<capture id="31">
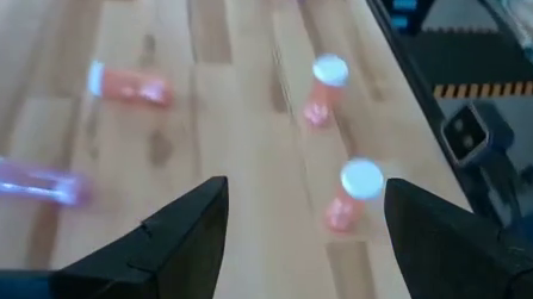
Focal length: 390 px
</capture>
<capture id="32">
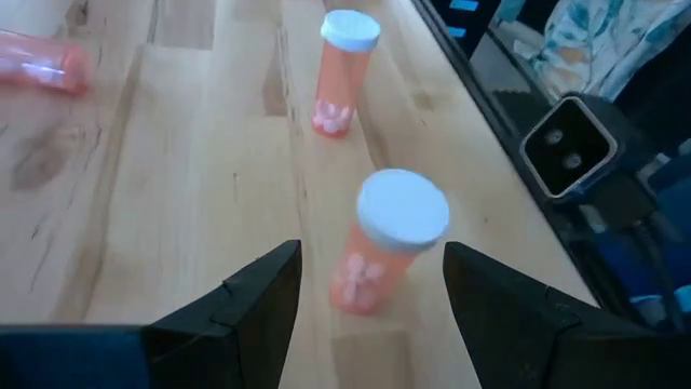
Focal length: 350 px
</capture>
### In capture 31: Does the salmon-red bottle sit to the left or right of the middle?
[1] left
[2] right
2

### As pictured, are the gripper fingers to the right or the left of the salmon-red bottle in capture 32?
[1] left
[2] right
2

